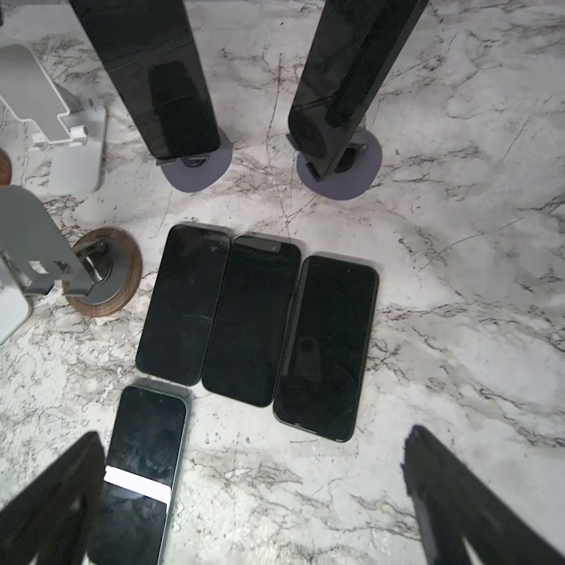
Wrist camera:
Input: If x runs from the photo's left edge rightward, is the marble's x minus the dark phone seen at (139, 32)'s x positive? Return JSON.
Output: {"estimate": "yes"}
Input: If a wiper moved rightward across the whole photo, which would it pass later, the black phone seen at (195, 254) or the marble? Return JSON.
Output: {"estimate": "the marble"}
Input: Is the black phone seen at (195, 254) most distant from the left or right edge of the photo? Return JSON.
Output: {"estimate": "right"}
